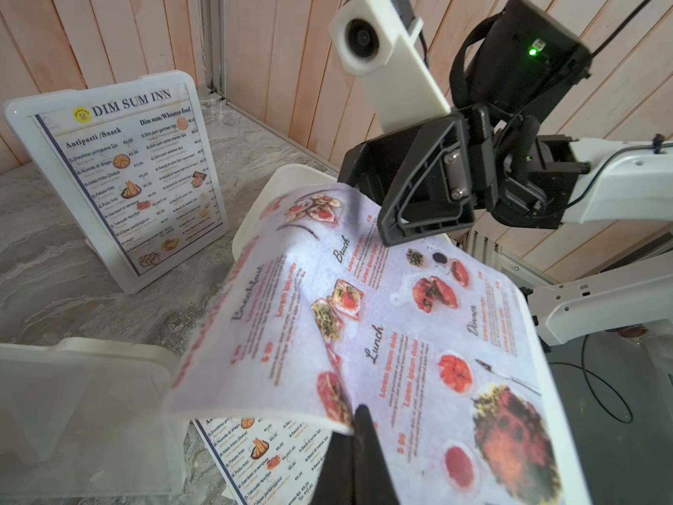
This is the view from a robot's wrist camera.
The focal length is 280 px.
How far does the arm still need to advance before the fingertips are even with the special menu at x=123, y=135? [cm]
25.0 cm

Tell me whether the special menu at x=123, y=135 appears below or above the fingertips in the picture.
Above

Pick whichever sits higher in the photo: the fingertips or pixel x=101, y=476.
The fingertips

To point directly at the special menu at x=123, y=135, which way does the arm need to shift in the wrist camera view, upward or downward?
Up

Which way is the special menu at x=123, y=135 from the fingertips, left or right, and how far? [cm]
23.6 cm to the left

